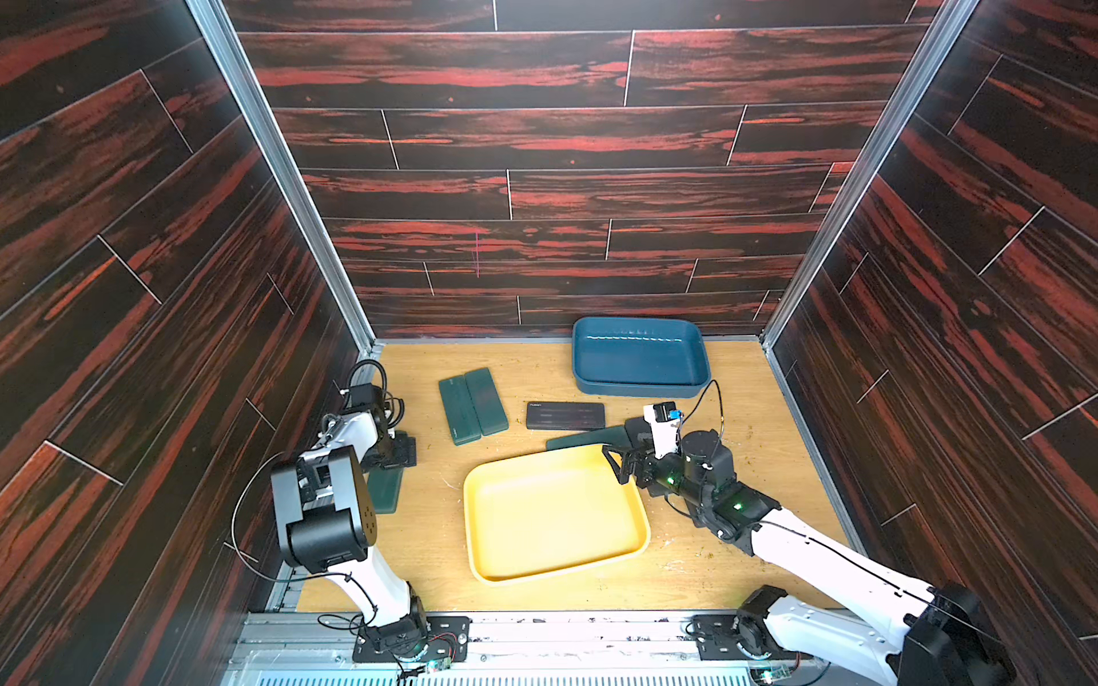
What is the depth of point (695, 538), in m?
0.873
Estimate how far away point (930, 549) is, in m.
0.733
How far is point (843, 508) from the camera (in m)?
0.957
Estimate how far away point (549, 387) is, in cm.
112.1
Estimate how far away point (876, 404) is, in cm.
84.9
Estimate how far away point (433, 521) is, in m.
0.899
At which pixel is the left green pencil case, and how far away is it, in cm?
(461, 413), 104.4 cm
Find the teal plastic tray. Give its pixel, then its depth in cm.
(648, 358), 121.2 cm
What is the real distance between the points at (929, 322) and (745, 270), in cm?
41.8
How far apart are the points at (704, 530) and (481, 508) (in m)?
0.471
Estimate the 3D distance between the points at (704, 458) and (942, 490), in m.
0.467
